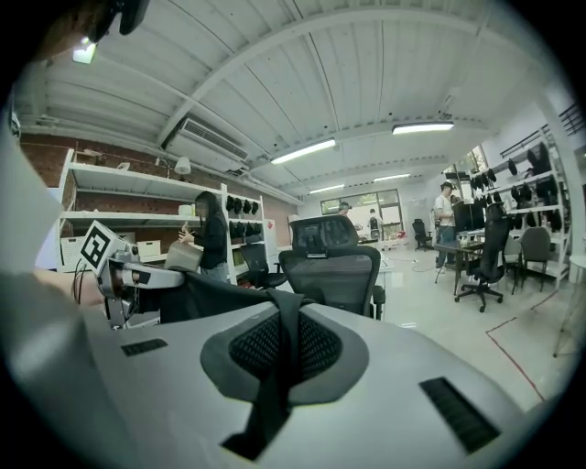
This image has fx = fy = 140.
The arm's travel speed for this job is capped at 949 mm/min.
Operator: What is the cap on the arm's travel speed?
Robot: 949 mm/min
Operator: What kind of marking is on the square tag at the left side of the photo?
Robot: A black and white blocky marker pattern
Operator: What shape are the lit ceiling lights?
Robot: They are long, thin and straight, like bars.
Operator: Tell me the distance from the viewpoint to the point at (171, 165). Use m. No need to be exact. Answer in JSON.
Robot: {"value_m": 1.8}
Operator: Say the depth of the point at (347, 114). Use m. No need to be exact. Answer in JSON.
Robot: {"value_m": 1.8}
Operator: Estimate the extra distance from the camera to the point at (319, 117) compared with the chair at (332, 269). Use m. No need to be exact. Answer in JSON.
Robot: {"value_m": 1.2}
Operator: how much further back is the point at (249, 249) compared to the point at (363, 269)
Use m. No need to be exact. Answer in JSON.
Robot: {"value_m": 1.8}
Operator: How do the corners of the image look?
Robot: Dark, blacked out by the round lens
